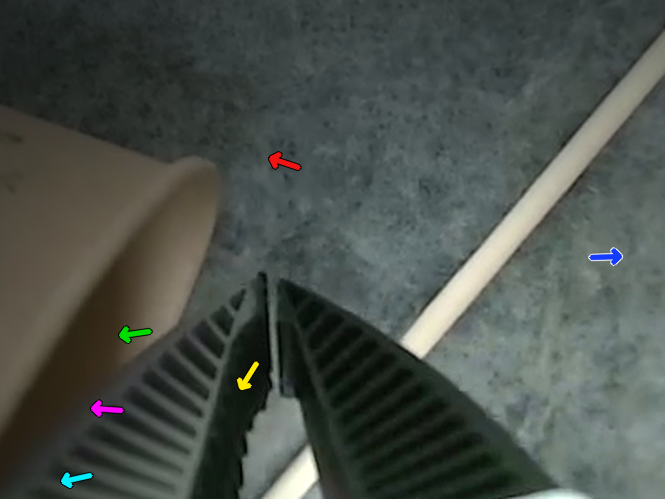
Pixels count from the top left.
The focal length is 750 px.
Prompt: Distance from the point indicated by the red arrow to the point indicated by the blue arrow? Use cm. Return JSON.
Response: {"value_cm": 7.6}

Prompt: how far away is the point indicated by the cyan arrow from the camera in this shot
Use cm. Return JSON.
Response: {"value_cm": 8.3}

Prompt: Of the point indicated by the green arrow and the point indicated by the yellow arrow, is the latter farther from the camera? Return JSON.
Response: {"value": false}

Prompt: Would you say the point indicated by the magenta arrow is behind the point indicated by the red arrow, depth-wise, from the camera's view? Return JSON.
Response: {"value": false}

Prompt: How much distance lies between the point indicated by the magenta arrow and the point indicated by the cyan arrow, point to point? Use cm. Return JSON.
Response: {"value_cm": 1.1}

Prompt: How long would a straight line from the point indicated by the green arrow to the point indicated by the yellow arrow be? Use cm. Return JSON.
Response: {"value_cm": 4.4}

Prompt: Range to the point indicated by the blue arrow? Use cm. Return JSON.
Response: {"value_cm": 15.7}

